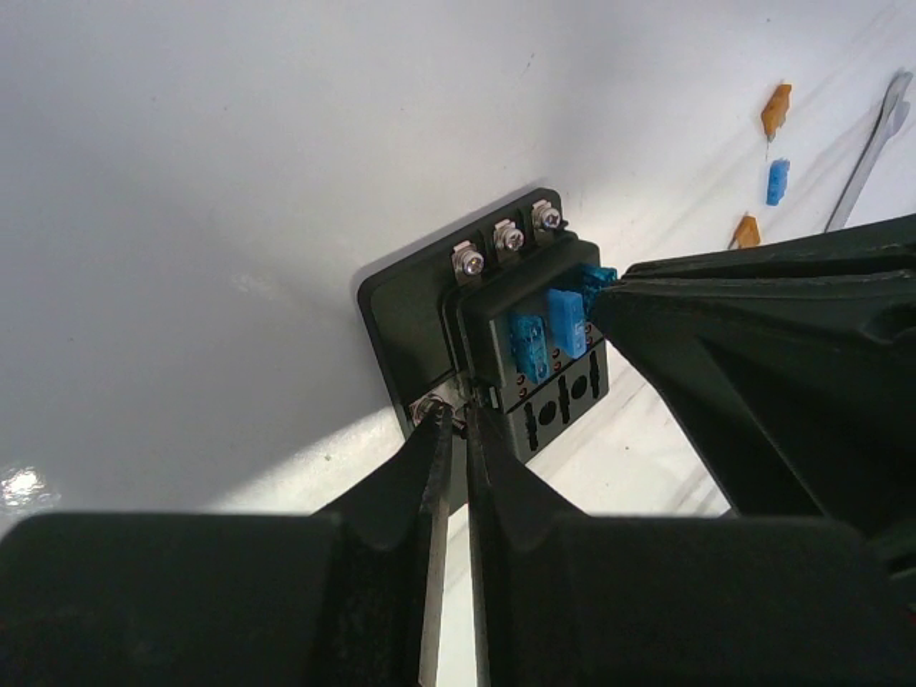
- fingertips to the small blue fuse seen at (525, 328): 3.3 centimetres
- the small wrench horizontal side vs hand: right
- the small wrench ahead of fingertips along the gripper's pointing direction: 24.7 centimetres
